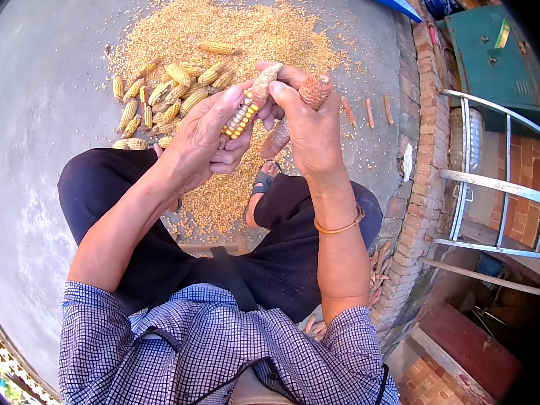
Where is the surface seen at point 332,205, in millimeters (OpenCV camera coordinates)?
(71, 3, 229)

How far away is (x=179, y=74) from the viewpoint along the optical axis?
0.492 metres

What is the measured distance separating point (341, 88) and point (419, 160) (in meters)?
0.597

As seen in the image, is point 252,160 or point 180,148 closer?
point 180,148

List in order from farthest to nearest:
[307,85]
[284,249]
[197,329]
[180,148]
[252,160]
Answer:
1. [252,160]
2. [284,249]
3. [197,329]
4. [180,148]
5. [307,85]

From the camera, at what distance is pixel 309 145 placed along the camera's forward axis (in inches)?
7.11

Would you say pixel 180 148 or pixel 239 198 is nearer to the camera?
pixel 180 148

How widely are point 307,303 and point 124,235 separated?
13.11 inches

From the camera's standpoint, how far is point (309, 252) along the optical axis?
0.354 metres

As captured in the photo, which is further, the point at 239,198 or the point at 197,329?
the point at 239,198

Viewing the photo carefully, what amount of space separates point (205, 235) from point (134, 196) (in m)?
0.573

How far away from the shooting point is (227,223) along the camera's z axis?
2.464ft

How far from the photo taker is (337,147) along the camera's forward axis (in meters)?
0.191

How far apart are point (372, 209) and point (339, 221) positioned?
113 millimetres

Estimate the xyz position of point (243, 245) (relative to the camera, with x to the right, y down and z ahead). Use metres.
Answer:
(-0.086, 0.141, 0.664)

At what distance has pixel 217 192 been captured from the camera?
27.99 inches

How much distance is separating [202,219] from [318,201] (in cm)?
56.6

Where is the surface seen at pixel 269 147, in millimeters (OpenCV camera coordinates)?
(0, -68, 252)

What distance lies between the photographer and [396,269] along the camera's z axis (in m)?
0.994

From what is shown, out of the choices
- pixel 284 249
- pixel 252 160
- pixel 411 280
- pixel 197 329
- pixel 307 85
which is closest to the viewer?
pixel 307 85

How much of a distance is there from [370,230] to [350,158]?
1.892ft

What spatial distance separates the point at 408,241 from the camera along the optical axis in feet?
3.130

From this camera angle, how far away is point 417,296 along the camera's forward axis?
1.088 m
